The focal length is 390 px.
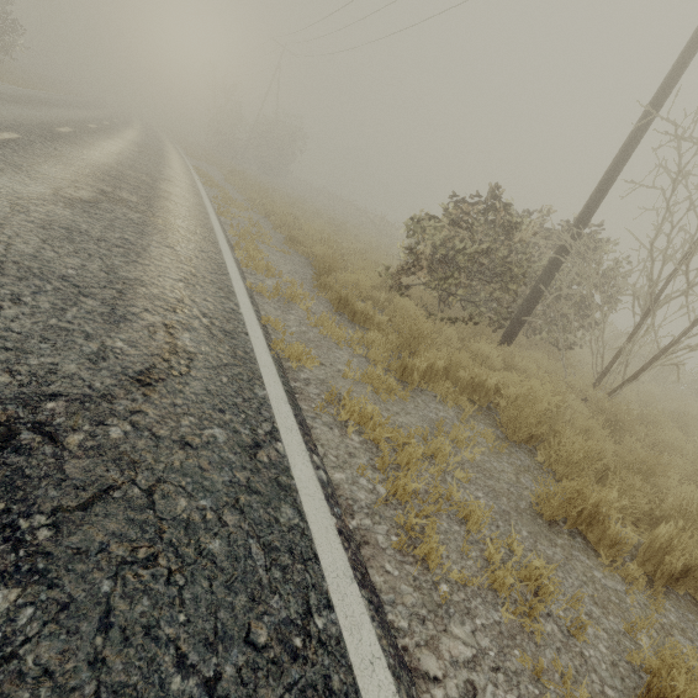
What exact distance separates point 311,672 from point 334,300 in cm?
529

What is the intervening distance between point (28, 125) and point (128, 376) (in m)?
10.4

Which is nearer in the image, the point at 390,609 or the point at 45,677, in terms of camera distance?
the point at 45,677

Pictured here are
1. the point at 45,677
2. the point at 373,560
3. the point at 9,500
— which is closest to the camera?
the point at 45,677

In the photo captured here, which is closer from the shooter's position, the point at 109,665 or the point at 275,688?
the point at 109,665

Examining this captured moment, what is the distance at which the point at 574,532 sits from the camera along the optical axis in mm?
3365

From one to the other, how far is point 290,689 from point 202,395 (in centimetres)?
171

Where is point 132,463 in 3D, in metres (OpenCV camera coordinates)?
(-1.02, 0.54, 1.91)

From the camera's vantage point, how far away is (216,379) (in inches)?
114

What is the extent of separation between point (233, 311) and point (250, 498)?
2596mm

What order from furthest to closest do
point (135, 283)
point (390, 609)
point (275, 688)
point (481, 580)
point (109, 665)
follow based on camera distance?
point (135, 283) > point (481, 580) > point (390, 609) > point (275, 688) > point (109, 665)

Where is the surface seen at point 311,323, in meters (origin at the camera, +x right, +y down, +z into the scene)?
(-0.50, -0.35, 5.35)

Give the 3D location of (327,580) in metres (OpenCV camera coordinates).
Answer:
(-0.10, 1.05, 1.83)

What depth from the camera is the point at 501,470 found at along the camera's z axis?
12.6 ft

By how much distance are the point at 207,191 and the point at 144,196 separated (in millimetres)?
6245

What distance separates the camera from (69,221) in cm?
444

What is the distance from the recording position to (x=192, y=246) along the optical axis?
5.82 meters

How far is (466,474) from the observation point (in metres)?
3.31

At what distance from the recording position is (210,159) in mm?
26578

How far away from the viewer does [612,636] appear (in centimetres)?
246

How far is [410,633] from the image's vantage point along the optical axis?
74.7 inches

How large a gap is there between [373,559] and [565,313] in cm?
959

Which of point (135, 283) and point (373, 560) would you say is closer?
point (373, 560)
